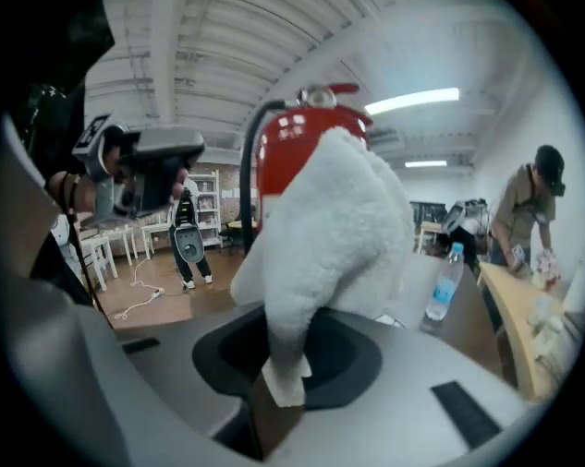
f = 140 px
farther target (the spot at (223, 125), the spot at (205, 176)) = spot at (205, 176)
the spot at (229, 209) → the spot at (205, 176) length (metres) = 1.2
direct distance the spot at (331, 338)–the spot at (383, 124) (metres) = 3.6
closest to lens, the spot at (331, 338) or the spot at (213, 223) = spot at (331, 338)
farther from camera (the spot at (383, 124) vs the spot at (217, 134)) = spot at (217, 134)
the spot at (229, 209) camera depth (metres) = 4.0
distance from the spot at (223, 125) to the spot at (213, 223) (metres) = 2.6
